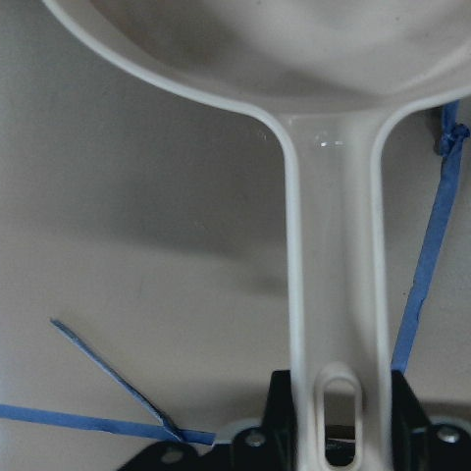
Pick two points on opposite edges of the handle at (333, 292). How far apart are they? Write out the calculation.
Real size: about 3.1 cm
Endpoints: (289, 293), (384, 291)
Size in the image = sqrt((384 - 289)^2 + (293 - 291)^2) = 95 px
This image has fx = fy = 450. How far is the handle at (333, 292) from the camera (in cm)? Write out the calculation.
Depth = focal length * real size / size in the image = 450 * 3.1 / 95 = 14.7 cm
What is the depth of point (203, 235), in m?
0.24
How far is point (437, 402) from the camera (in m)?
0.27
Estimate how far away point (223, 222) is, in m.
0.24
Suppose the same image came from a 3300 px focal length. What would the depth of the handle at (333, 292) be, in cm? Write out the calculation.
Depth = focal length * real size / size in the image = 3300 * 3.1 / 95 = 107.7 cm
